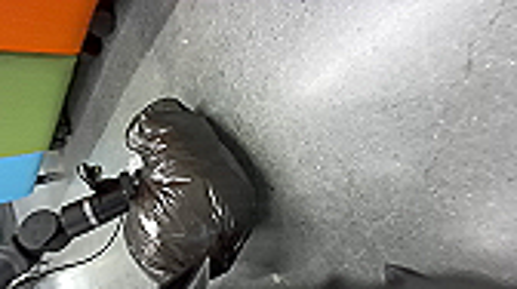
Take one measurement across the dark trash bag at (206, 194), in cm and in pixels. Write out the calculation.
Real size ≈ 18.3 cm
Opposite edges: (141, 192), (254, 196)
Size in pixels = √((254 − 141)² + (196 − 192)²) = 113 px
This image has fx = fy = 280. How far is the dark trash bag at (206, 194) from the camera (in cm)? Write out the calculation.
Depth = focal length × real size ÷ size in pixels = 280 × 18.3 ÷ 113 = 45.3 cm
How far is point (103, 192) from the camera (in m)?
0.49
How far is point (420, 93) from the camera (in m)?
0.32
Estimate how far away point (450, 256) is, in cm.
32.2
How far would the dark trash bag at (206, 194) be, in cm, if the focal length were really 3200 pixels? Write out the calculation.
Depth = focal length × real size ÷ size in pixels = 3200 × 18.3 ÷ 113 = 518.2 cm
